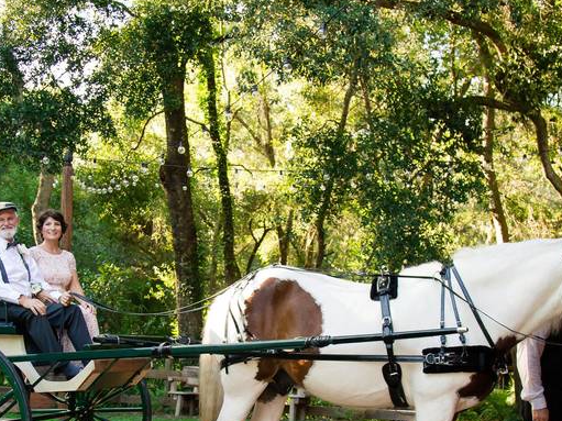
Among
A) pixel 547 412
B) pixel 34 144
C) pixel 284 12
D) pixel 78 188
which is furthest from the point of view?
pixel 78 188

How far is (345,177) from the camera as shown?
11.6 metres

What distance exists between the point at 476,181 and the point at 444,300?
704 centimetres

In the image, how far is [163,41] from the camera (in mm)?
13077

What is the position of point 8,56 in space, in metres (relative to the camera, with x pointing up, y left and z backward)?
(2.45, 4.36, -12.62)

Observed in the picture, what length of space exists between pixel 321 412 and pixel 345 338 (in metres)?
9.99

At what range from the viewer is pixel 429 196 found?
11.2 metres

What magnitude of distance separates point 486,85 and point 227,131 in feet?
24.6

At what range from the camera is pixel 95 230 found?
21887mm

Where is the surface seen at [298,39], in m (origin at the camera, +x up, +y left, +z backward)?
(2.21, -0.23, -10.28)

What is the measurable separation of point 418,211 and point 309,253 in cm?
1034

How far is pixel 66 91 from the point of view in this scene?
12811 mm

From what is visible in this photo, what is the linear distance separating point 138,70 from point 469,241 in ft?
38.1

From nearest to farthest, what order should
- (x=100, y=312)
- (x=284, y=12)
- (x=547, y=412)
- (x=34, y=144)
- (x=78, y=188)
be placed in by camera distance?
(x=547, y=412) < (x=284, y=12) < (x=34, y=144) < (x=100, y=312) < (x=78, y=188)

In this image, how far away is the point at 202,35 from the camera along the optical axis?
1342cm

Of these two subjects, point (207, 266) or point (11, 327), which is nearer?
point (11, 327)

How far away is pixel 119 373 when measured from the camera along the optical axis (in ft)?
18.4

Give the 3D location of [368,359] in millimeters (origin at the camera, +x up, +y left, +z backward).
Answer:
(-906, -532, -4694)

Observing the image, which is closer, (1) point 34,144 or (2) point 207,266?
(1) point 34,144

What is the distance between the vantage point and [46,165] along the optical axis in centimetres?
1297

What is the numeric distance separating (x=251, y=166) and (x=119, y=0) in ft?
28.5

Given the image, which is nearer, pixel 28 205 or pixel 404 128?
pixel 404 128

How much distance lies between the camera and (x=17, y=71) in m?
12.8
